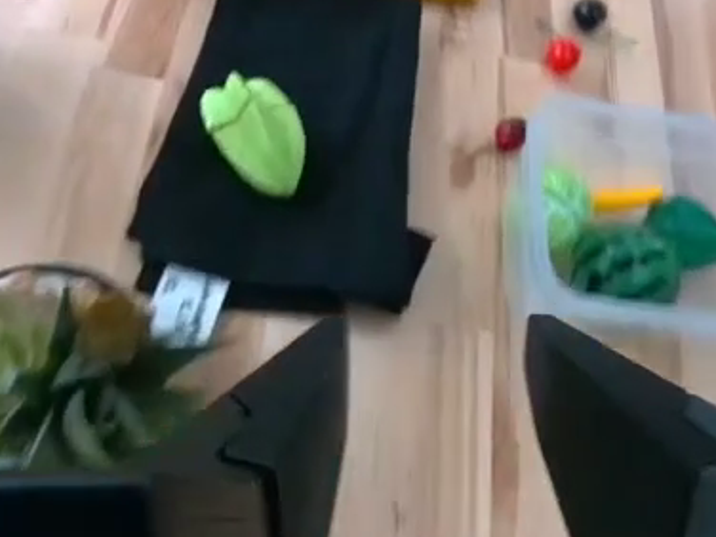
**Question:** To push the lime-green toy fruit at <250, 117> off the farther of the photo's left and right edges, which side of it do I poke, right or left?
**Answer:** Left

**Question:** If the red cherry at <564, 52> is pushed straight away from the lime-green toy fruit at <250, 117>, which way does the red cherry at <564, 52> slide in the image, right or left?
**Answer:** Right

